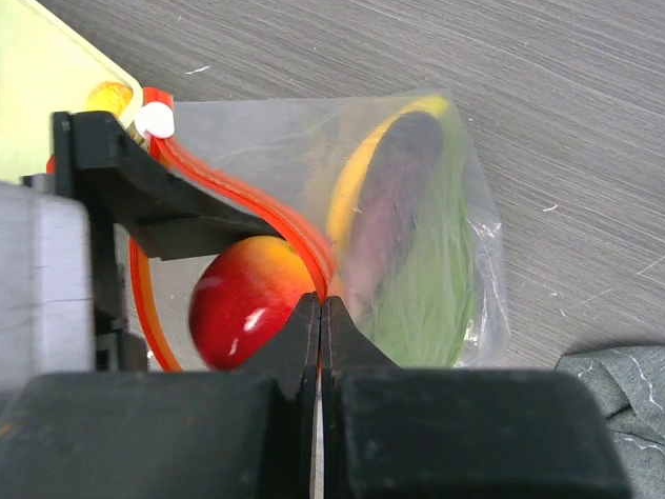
Estimate how far from the lens the spot at pixel (119, 31) is. Answer in centimeters. Digits only.

40.0

How far away does the spot at pixel (648, 104) sit from the point where this was shot? Answer in centimeters. Digits only.

34.8

Please report the distance between the lens and the spot at pixel (384, 267). Answer in centimeters. Digits only.

34.9

Which is at a greater distance from the camera, the spot at pixel (68, 208) or the spot at pixel (394, 418)?

spot at pixel (68, 208)

